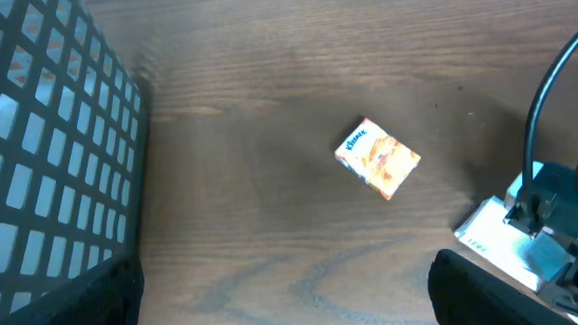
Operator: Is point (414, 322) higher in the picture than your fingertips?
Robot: No
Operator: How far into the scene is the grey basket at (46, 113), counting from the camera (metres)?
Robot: 0.24 m
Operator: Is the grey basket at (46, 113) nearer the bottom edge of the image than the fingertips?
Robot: No
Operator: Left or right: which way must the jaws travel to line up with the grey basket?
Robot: Left
